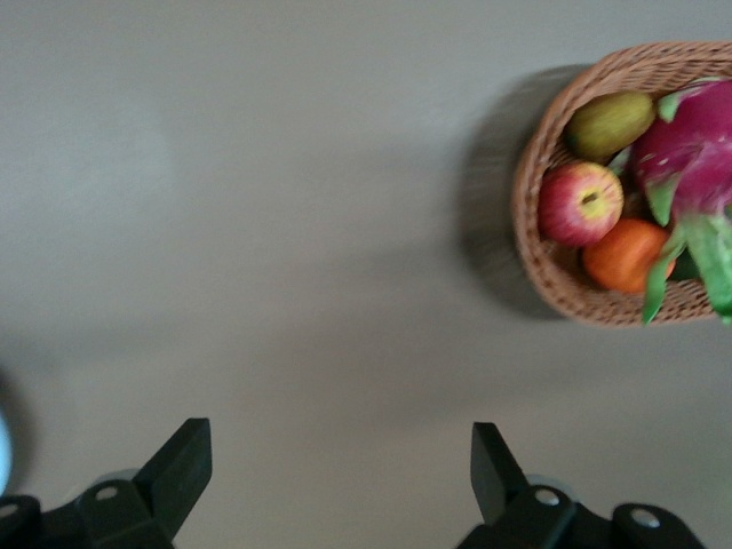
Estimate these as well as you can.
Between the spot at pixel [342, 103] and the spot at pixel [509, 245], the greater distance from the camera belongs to the spot at pixel [509, 245].
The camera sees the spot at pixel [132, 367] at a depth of 15.2 inches.
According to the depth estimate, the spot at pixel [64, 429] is 15.3 inches from the camera.
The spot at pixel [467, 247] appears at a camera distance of 16.8 inches.
